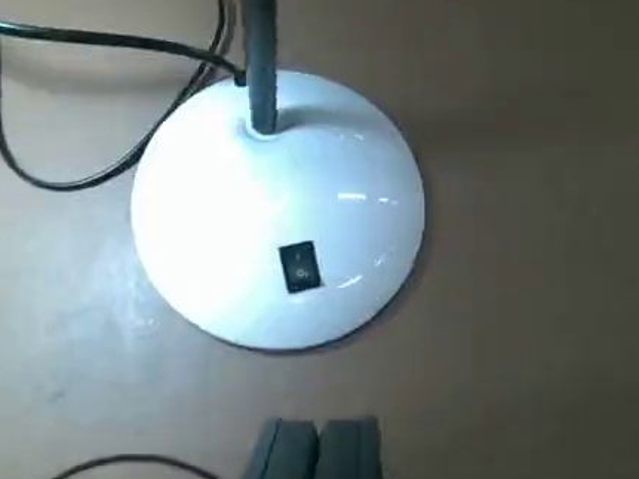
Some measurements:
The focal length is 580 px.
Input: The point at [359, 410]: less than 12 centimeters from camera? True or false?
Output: false
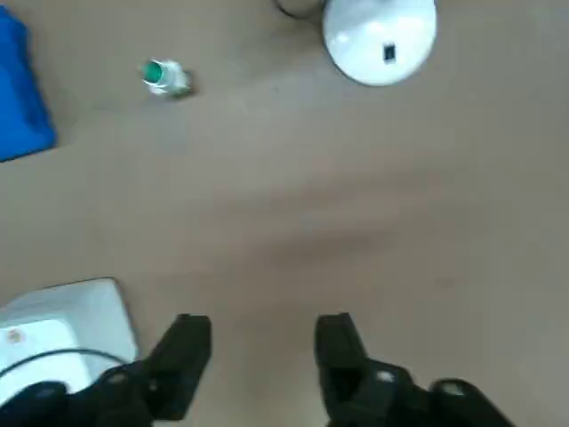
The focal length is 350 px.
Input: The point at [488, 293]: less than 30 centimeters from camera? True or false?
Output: false
